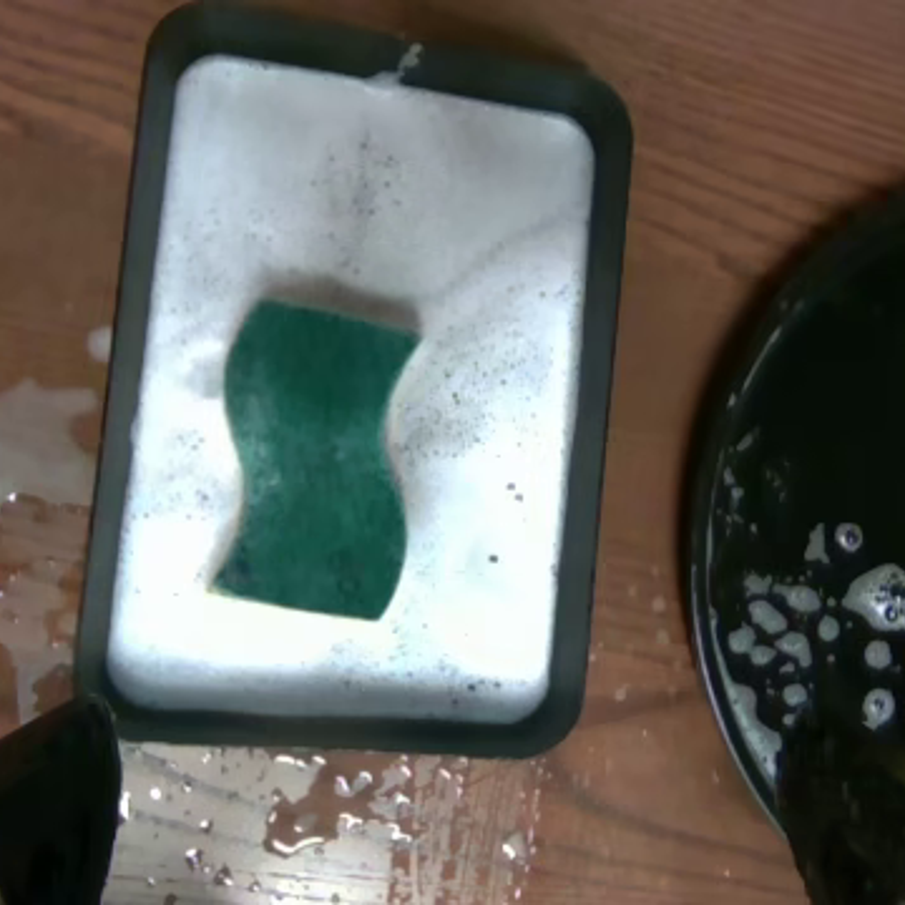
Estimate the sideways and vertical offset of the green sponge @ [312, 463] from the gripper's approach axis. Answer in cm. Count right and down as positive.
(-5.2, 6.6)
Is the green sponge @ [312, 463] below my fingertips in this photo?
no
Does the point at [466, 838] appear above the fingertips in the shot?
no
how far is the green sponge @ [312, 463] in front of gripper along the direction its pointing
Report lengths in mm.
203
